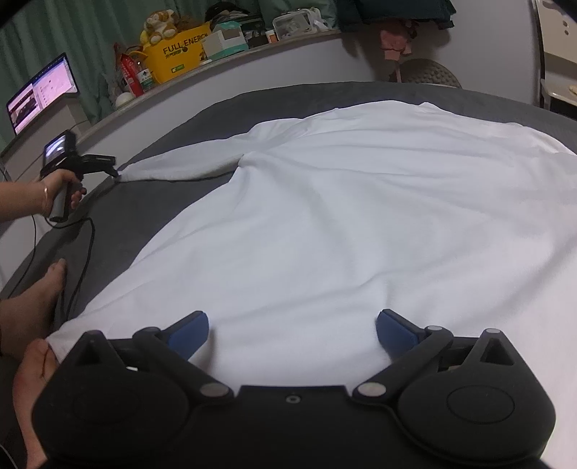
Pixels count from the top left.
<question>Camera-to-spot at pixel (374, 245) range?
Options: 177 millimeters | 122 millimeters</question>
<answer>177 millimeters</answer>
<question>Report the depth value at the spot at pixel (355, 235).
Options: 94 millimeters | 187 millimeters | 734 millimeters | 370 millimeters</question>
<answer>187 millimeters</answer>
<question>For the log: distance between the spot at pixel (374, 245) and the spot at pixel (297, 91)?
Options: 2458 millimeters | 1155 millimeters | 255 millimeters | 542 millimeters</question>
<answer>542 millimeters</answer>
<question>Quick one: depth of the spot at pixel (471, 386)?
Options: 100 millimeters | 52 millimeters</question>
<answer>52 millimeters</answer>
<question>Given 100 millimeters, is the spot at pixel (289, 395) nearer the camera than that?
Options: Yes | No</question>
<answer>Yes</answer>
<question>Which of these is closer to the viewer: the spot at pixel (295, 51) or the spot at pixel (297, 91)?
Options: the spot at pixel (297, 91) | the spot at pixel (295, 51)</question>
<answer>the spot at pixel (297, 91)</answer>
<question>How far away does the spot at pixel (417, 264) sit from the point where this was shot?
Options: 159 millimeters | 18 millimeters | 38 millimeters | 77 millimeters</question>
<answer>159 millimeters</answer>
